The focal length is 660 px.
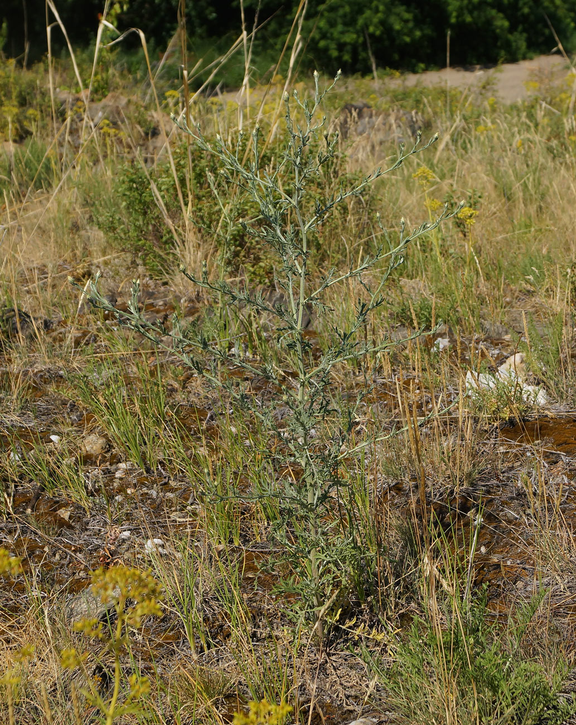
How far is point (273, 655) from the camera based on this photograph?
5.19 feet

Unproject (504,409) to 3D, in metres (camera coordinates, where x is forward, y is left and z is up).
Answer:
(2.32, -0.76, -0.16)

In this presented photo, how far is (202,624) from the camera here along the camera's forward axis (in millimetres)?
1662

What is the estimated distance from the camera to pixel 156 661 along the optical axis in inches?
63.7

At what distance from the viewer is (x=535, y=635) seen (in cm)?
152

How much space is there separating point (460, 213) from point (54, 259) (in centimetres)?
243

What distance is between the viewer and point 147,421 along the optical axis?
2400mm

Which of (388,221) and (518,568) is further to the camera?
(388,221)

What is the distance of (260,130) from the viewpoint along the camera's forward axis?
12.7 ft

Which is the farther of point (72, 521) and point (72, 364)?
point (72, 364)

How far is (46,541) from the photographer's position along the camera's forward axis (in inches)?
80.7

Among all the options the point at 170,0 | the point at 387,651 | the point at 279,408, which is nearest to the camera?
the point at 387,651

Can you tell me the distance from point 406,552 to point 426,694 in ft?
1.55

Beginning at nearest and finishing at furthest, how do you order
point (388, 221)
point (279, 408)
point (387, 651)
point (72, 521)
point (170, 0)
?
1. point (387, 651)
2. point (72, 521)
3. point (279, 408)
4. point (388, 221)
5. point (170, 0)

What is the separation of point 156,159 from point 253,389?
1583mm

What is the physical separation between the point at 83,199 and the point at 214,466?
305 cm

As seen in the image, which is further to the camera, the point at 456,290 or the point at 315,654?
the point at 456,290

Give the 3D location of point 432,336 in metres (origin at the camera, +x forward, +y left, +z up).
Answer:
(2.96, -0.65, 0.12)

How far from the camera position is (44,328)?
3408mm

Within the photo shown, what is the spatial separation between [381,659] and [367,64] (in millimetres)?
15283

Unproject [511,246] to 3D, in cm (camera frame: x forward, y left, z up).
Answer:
(364, -123, 64)

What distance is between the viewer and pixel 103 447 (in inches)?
97.3

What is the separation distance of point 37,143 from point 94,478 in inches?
171
